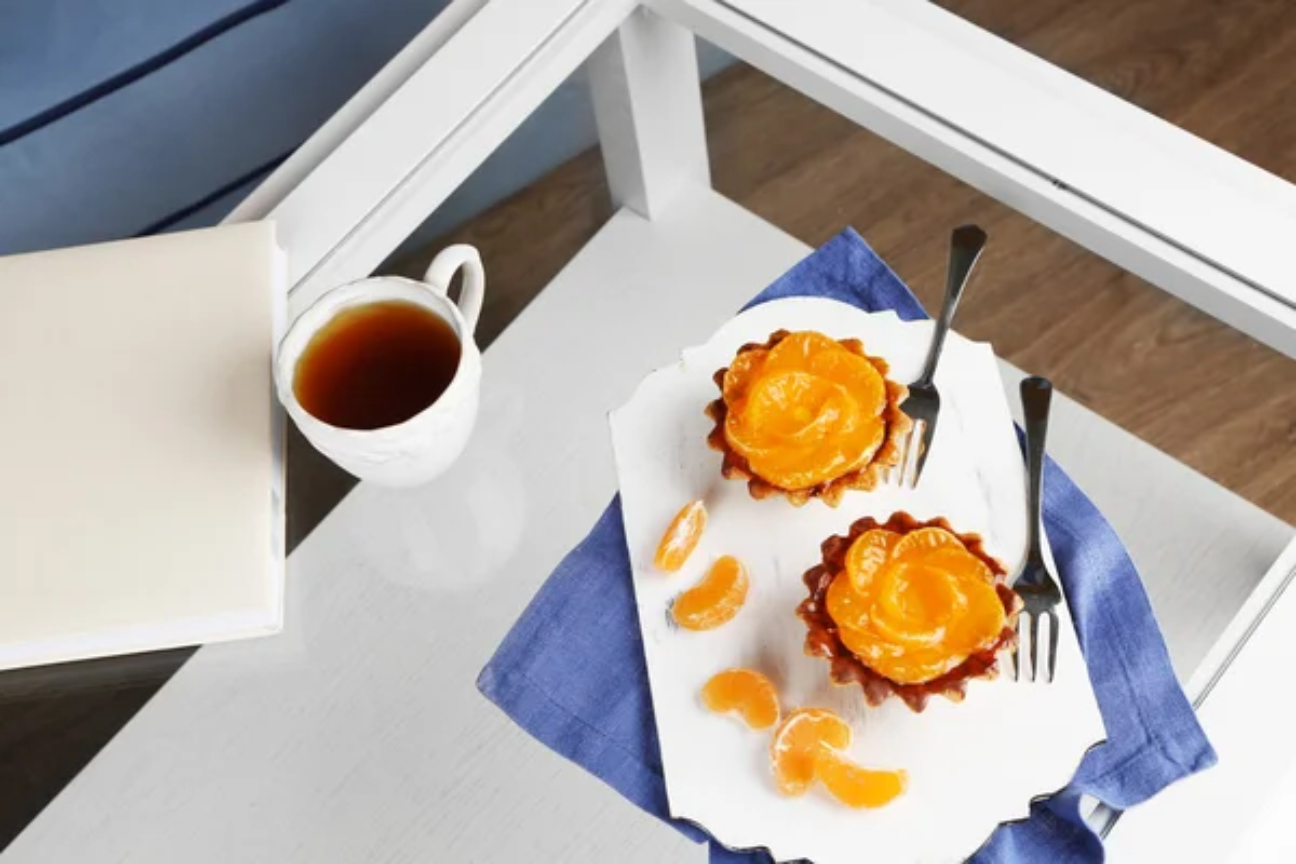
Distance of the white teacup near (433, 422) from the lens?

~37.6 inches

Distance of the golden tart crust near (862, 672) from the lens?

~35.3 inches

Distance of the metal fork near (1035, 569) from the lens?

~37.2 inches

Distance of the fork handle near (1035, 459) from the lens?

~38.3 inches

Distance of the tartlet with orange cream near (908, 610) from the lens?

~35.0 inches

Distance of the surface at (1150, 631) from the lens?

~37.8 inches

